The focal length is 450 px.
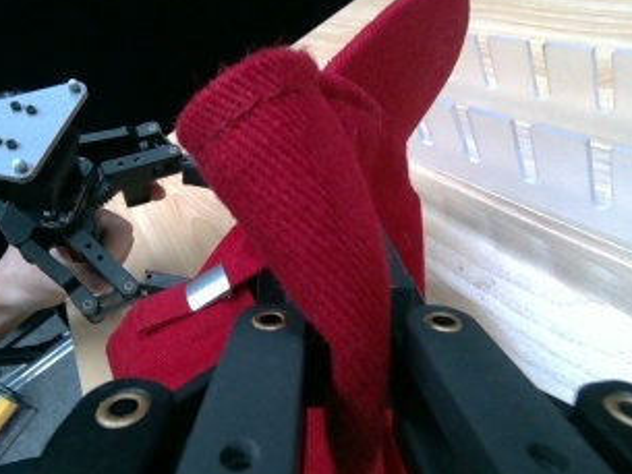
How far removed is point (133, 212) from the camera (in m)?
0.463

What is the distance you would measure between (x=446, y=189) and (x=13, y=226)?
0.259m

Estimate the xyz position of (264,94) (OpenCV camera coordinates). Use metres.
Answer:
(-0.007, -0.020, 0.063)

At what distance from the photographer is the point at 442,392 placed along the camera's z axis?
0.205 ft

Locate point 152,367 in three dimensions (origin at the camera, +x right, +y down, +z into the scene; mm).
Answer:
(-62, 49, 168)

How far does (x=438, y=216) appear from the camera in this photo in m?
0.299

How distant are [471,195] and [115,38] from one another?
0.883m

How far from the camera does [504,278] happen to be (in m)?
0.252

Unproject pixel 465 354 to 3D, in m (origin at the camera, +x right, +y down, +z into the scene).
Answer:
(0.022, 0.017, 0.068)

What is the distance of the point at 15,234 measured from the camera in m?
0.214

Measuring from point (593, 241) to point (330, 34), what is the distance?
0.431 metres

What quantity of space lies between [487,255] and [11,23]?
0.947m

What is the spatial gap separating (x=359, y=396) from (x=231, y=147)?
4.5 centimetres

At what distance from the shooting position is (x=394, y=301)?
8.4 centimetres

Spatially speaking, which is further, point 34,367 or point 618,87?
point 34,367

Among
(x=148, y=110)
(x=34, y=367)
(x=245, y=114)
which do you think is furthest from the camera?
(x=34, y=367)

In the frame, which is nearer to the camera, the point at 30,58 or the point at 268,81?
the point at 268,81

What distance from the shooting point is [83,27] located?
2.841 feet

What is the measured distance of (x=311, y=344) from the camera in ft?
0.252

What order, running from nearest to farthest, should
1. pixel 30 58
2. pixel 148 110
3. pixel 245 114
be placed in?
pixel 245 114 → pixel 30 58 → pixel 148 110

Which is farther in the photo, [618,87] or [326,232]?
[618,87]

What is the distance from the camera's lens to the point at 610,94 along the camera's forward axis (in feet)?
0.863

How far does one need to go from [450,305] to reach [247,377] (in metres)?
0.210
